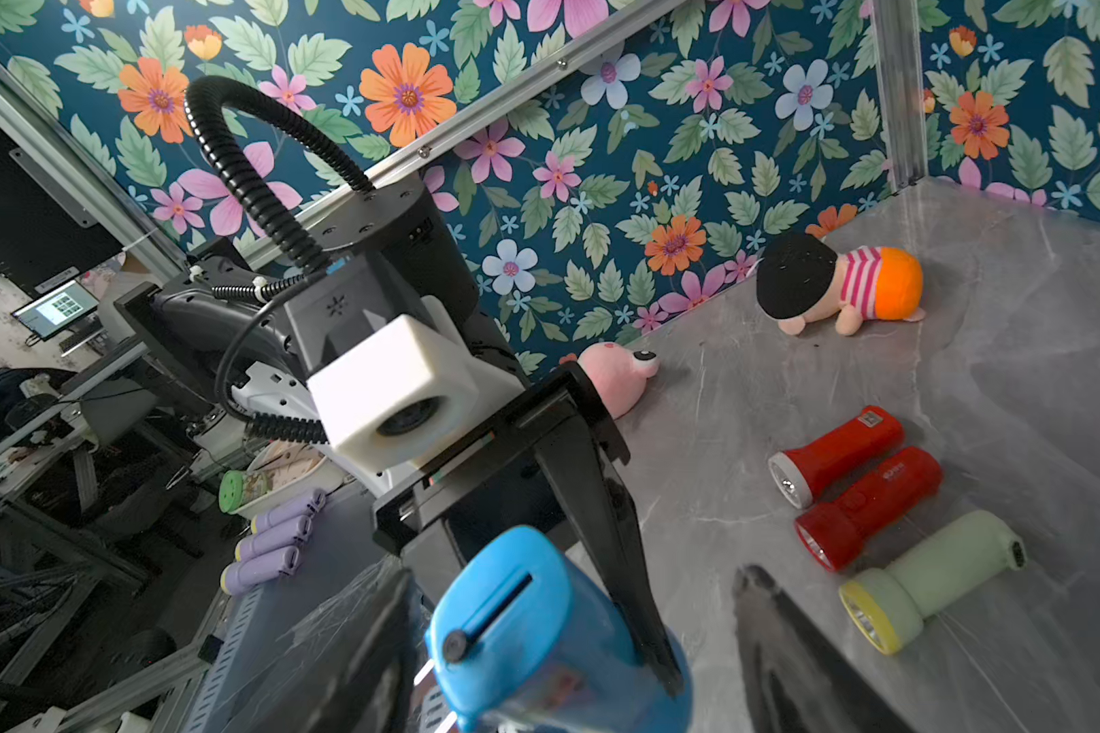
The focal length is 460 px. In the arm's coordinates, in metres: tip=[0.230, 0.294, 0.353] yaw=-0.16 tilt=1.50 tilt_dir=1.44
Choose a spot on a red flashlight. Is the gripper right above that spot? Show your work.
Red flashlight: at (836, 527)
Where the gripper would land: (570, 596)
Error right in the picture ~ 0.099 m
Error up in the picture ~ 0.184 m
Picture right, in the arm's axes = (cos(yaw), sin(yaw)) = (cos(-0.16), sin(-0.16)) = (0.987, -0.159)
Picture up, in the arm's axes = (-sin(yaw), cos(yaw)) = (0.159, 0.987)
Move = error right * picture right + error up * picture up = 0.099 * (0.987, -0.159) + 0.184 * (0.159, 0.987) = (0.127, 0.166) m
Target = tip + move = (0.230, 0.294) + (0.127, 0.166) = (0.357, 0.460) m
Distance to move = sqrt(0.127**2 + 0.166**2) = 0.209 m
Lined up (within 0.02 m)? 0.209 >= 0.02, so no
